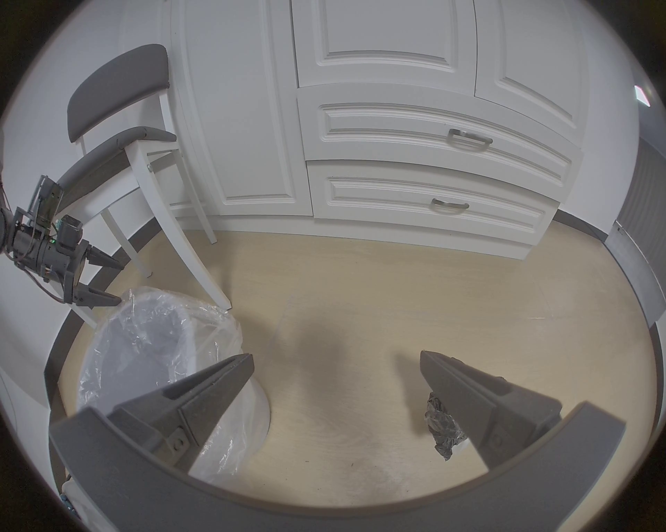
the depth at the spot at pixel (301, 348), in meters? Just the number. 0.356
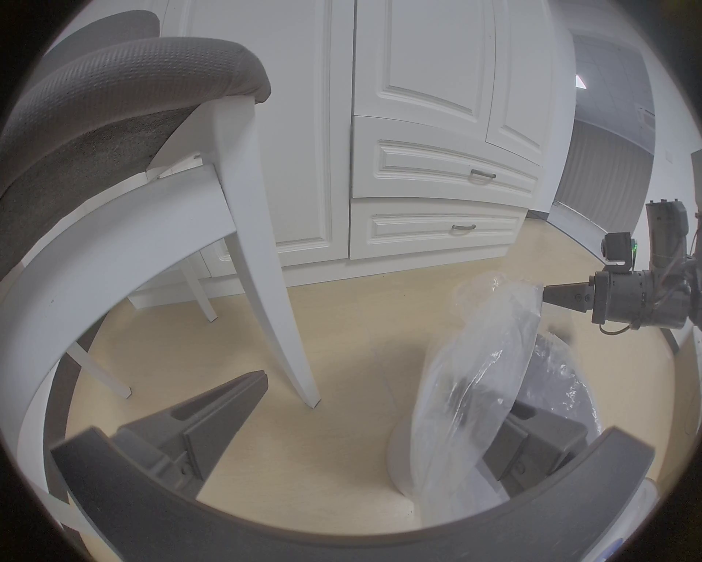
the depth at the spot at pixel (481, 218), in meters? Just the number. 0.570
